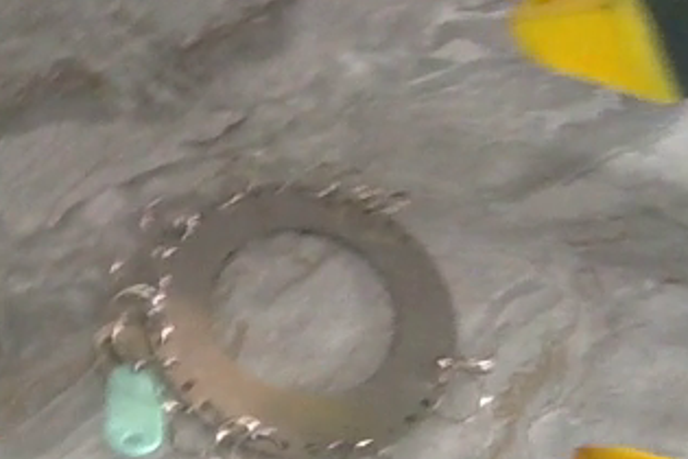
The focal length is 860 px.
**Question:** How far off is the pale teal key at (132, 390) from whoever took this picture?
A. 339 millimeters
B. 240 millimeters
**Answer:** A. 339 millimeters

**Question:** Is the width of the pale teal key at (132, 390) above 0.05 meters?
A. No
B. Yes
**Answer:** A. No

